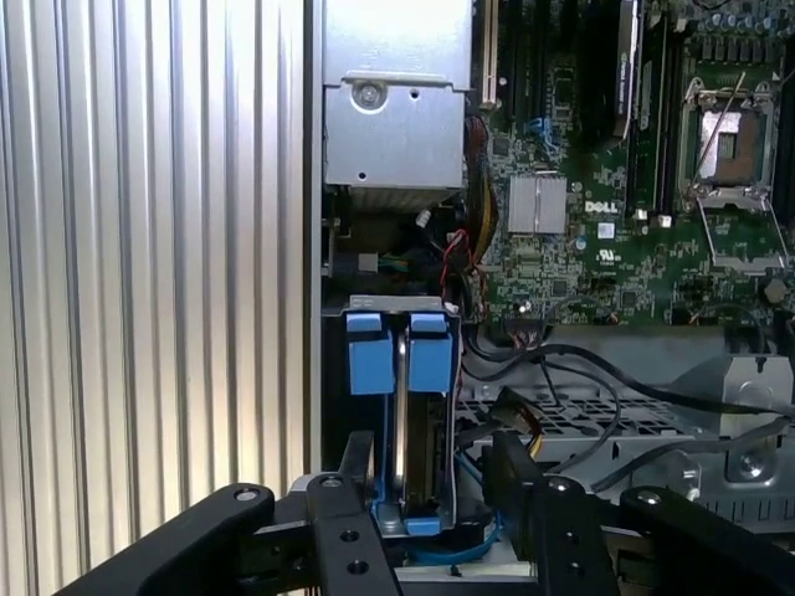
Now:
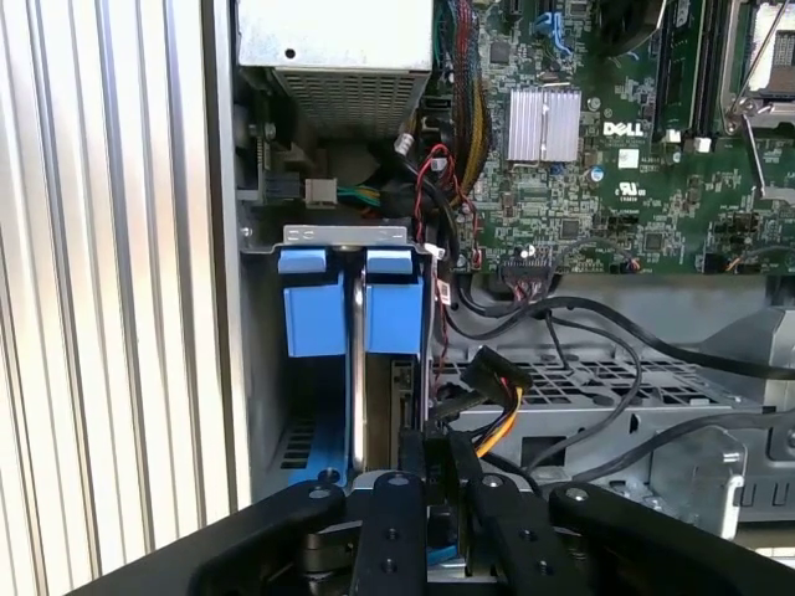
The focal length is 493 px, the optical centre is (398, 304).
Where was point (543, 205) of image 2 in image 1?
[537, 268]
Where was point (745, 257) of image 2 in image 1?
[705, 311]
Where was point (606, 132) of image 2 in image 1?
[587, 209]
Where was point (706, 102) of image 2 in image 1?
[666, 187]
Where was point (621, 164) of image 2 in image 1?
[600, 235]
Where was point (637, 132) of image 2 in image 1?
[613, 209]
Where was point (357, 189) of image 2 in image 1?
[392, 260]
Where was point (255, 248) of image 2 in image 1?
[328, 312]
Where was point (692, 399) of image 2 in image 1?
[663, 430]
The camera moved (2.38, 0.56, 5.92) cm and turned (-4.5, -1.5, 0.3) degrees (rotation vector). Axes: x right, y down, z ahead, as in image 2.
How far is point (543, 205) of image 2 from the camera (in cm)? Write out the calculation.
Match in image 1: (537, 268)
Lens distortion: small
With the camera's turn undone = (537, 268) rotated by (4.5, 1.5, -0.3) degrees = (552, 228)
Shift in y = 228 − 205 = 23 px
Pixels from centre = 228 − 304 = -76 px
Depth = (focal length × move down − pixels from centre × move ahead) / shift = (493 × 0.56 − (-76) × 5.92) / 23 = (276.08 − (-449.92)) / 23 = 726 / 23 = 31.6 cm
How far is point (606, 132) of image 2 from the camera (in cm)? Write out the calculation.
Match in image 1: (587, 209)
Lens distortion: small
With the camera's turn undone = (587, 209) rotated by (4.5, 1.5, -0.3) degrees = (605, 166)
Shift in y = 166 − 132 = 34 px
Pixels from centre = 166 − 304 = -138 px
Depth = (focal length × move down − pixels from centre × move ahead) / shift = (493 × 0.56 − (-138) × 5.92) / 34 = (276.08 − (-816.96)) / 34 = 1093.04 / 34 = 32.1 cm
